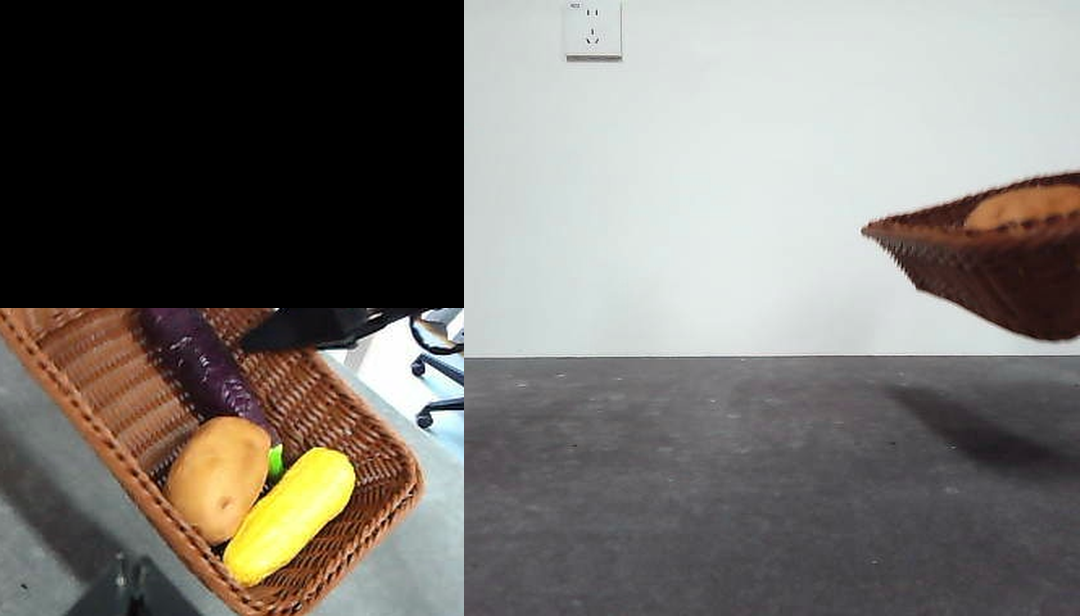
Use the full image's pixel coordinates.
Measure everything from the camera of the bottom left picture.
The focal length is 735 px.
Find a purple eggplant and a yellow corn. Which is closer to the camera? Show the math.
Purple eggplant: at (200, 359), depth ≈ 59.3 cm
Yellow corn: at (290, 513), depth ≈ 51.0 cm
Depths: 51.0 < 59.3
Closer: yellow corn
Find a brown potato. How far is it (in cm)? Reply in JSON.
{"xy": [218, 477], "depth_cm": 50.2}
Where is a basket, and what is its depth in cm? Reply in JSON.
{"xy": [73, 318], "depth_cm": 58.3}
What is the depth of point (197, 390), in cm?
59.3
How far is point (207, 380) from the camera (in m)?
0.586
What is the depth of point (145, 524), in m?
0.610
